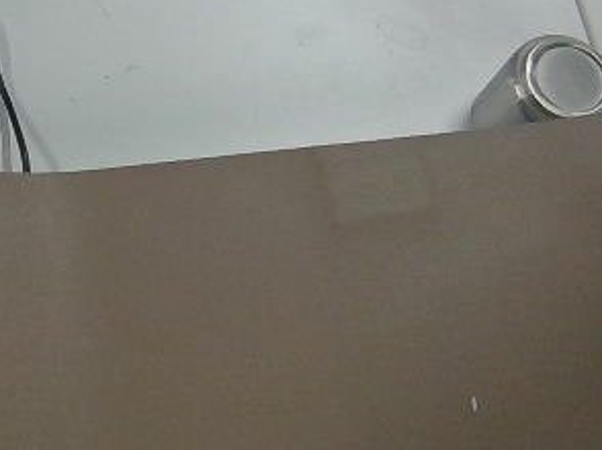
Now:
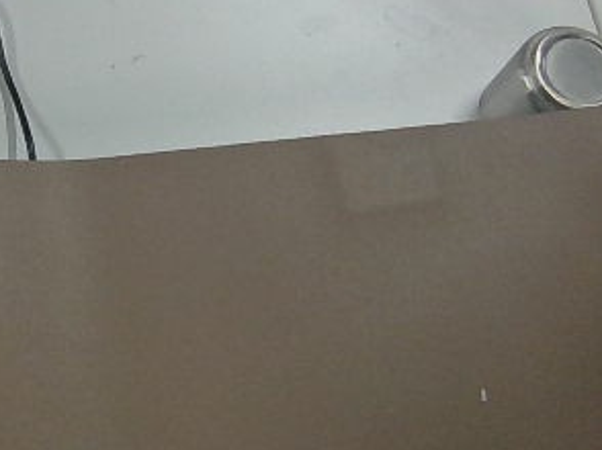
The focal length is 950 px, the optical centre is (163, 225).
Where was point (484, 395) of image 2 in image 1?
[474, 403]
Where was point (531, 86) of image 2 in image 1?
[521, 95]
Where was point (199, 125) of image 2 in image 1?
[193, 135]
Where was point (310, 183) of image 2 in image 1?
[301, 193]
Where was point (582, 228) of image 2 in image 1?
[571, 236]
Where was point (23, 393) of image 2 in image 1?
[17, 404]
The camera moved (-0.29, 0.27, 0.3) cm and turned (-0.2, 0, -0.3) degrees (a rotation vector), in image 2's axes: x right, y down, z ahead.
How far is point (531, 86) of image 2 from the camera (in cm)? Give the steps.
Match in image 1: (521, 95)
Lens distortion: small
Corrected for the turn = (521, 95) rotated by (0.2, 0, 0.3) degrees = (522, 93)
Shift in x = 522 - 531 = -9 px, too small to triangulate
Depth ≈ 47.0 cm
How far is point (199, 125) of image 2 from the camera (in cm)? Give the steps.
Match in image 1: (193, 135)
Lens distortion: small
Corrected for the turn = (193, 135) rotated by (0.2, 0, 0.3) degrees = (193, 132)
Shift in y = 132 - 125 = 7 px, too small to triangulate
Depth ≈ 49.6 cm
